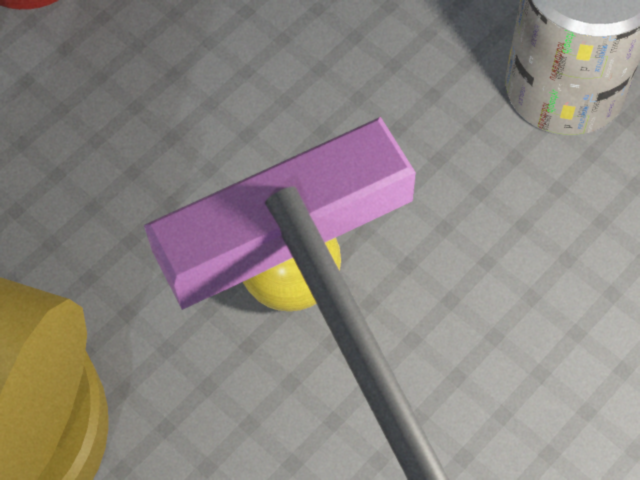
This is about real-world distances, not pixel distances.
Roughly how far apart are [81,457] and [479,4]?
380mm

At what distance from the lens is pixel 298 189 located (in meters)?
0.426

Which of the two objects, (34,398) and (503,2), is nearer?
(34,398)

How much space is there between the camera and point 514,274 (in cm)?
72.4

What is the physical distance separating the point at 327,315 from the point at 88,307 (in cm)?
33.7

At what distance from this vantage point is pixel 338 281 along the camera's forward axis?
41.3 centimetres

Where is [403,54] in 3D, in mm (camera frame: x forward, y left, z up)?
(793, -52, 116)

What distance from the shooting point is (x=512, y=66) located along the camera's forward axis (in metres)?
0.748

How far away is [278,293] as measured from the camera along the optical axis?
679 millimetres

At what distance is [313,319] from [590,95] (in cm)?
20.2

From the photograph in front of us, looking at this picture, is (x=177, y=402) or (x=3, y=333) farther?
(x=177, y=402)

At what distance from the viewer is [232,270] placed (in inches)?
16.76

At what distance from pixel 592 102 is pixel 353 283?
17.2 cm

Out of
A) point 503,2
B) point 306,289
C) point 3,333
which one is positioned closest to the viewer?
point 3,333

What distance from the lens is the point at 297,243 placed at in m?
0.416

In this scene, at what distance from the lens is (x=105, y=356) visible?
0.708 meters

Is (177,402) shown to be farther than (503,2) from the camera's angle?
No

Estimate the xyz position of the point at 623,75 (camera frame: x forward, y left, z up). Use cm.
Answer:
(71.4, -17.1, 9.3)

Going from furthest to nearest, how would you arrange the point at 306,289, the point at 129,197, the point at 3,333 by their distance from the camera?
the point at 129,197, the point at 306,289, the point at 3,333

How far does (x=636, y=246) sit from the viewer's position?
2.396 feet

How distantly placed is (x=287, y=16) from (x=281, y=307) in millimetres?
215

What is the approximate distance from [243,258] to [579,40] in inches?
12.63

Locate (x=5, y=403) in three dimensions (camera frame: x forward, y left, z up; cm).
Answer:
(55.1, 13.7, -7.1)
